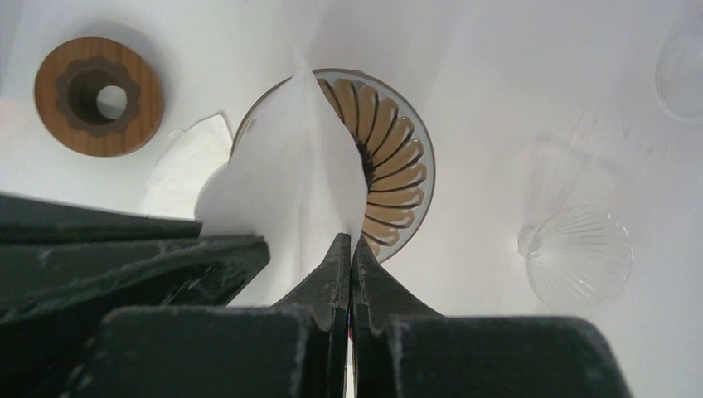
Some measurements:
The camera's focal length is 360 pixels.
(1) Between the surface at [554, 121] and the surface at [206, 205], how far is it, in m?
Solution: The estimated distance from the surface at [554, 121] to the surface at [206, 205] is 0.371 m.
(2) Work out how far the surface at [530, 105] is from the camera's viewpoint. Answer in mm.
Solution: From the viewpoint of this photo, the surface at [530, 105] is 366 mm away.
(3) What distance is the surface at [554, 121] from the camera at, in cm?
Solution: From the lens, the surface at [554, 121] is about 37.0 cm away.
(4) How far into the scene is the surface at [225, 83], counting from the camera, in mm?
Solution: In this image, the depth of the surface at [225, 83] is roughly 335 mm.
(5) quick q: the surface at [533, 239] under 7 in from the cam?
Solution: no
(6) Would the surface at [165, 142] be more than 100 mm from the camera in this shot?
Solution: yes
